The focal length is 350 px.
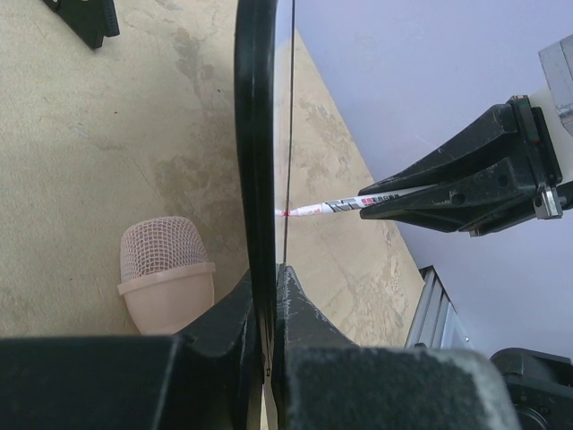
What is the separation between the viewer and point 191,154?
26.9 centimetres

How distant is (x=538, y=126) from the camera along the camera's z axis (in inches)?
8.29

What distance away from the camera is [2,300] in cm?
14.9

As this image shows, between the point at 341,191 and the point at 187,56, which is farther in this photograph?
the point at 341,191

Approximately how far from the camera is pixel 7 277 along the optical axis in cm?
15.4

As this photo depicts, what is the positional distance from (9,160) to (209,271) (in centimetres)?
11.2

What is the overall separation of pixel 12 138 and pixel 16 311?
88mm

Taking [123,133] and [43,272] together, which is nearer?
[43,272]

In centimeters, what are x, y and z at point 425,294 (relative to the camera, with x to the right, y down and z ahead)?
(21.2, 12.1, 55.2)

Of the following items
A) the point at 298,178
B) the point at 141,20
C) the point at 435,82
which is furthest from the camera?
the point at 435,82

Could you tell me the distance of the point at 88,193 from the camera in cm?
19.5

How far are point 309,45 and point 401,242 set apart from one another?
1.181 ft

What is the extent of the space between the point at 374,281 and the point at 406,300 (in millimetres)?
92

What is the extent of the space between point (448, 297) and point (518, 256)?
0.136 metres

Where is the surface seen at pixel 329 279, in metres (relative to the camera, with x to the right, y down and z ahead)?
(0.037, 0.063, 0.355)

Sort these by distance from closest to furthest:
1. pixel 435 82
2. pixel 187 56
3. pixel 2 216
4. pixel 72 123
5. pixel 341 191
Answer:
pixel 2 216 < pixel 72 123 < pixel 187 56 < pixel 341 191 < pixel 435 82

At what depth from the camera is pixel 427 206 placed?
9.96 inches

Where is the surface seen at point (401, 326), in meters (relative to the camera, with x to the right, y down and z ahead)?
(0.141, 0.140, 0.449)

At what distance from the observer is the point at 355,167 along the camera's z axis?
525 millimetres

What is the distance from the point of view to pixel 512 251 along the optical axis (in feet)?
1.790

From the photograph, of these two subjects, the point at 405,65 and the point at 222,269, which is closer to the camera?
the point at 222,269

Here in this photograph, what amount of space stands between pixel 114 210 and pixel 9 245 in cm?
5.5

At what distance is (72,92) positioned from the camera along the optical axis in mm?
210
